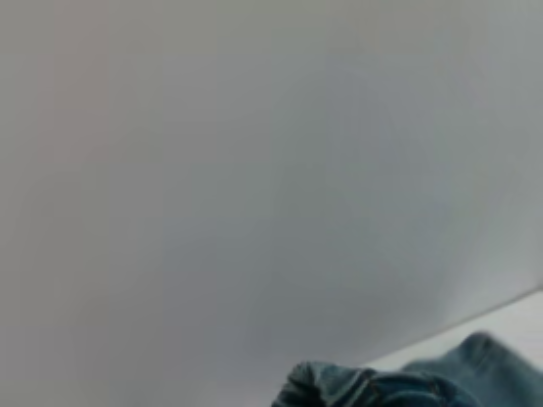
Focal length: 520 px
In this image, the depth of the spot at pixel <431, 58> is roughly 360 mm.
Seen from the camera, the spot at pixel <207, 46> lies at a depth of 270 mm.
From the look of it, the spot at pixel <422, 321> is 499 mm from the camera.
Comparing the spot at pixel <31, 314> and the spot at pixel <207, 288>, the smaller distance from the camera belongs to the spot at pixel <31, 314>.
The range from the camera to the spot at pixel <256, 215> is 336 mm.
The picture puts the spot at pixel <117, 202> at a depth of 276 mm.
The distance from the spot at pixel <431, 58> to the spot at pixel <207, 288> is 220 mm.
